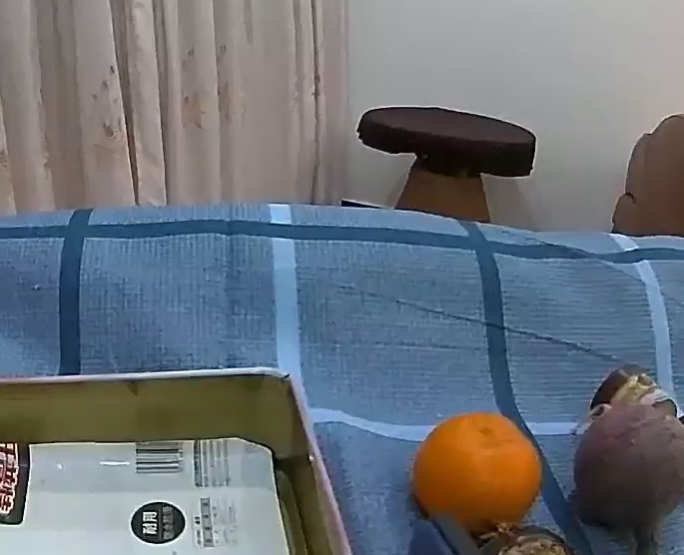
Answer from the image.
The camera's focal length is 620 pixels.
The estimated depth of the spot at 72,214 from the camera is 0.305m.
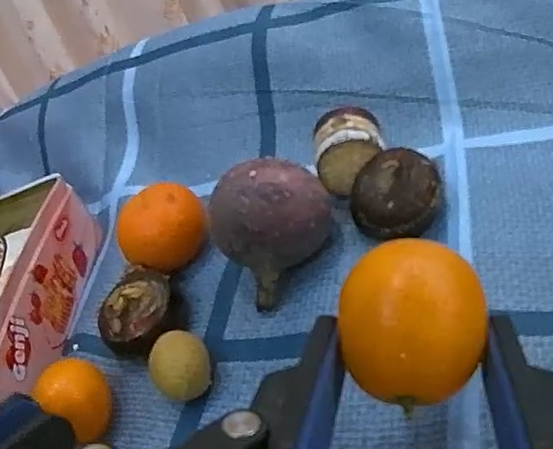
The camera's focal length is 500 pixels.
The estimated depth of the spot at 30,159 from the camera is 0.388m.
